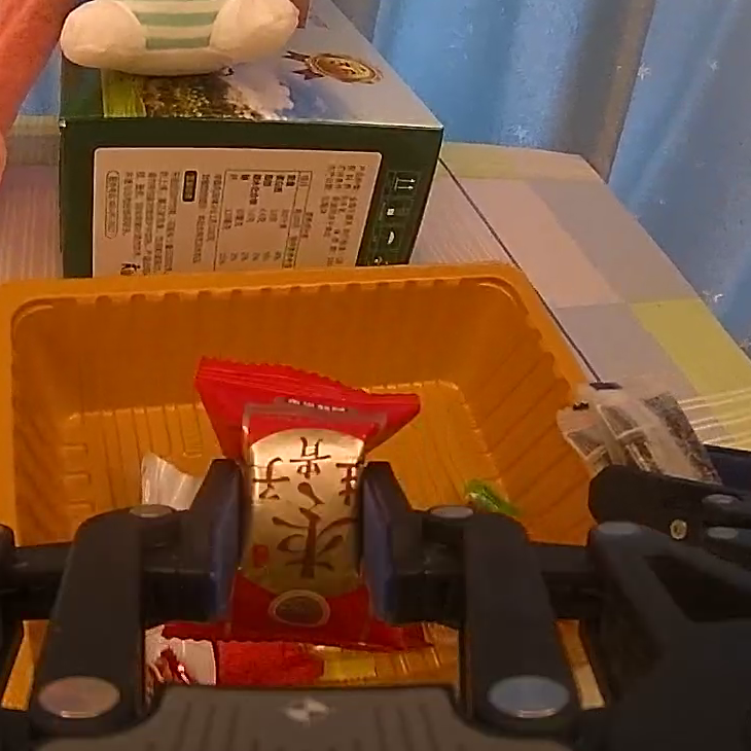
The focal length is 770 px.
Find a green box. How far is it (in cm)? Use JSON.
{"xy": [305, 157], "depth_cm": 39.6}
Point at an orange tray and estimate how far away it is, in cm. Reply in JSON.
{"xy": [87, 366], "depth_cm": 35.1}
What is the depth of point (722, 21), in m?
0.690
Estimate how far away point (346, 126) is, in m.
0.390
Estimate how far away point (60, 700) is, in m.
0.059
